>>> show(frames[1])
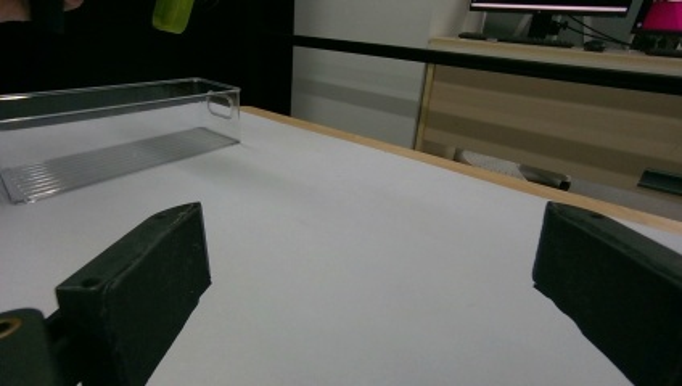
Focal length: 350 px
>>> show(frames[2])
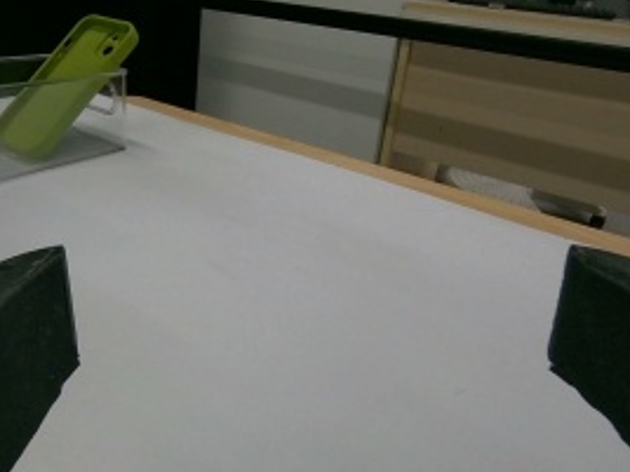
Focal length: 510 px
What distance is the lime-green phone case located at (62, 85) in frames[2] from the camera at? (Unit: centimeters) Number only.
39.4
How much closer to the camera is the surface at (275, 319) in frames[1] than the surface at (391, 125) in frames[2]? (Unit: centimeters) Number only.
134.8
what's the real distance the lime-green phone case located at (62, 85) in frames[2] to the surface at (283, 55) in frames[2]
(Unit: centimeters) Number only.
132.9
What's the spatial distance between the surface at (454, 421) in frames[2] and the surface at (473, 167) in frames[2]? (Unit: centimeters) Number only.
134.5
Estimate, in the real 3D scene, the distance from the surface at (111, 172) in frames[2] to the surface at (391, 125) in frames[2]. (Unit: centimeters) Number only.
123.8
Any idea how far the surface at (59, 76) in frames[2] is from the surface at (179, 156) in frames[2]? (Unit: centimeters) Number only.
13.4
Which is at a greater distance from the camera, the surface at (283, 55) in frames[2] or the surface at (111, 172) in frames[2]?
surface at (283, 55) in frames[2]
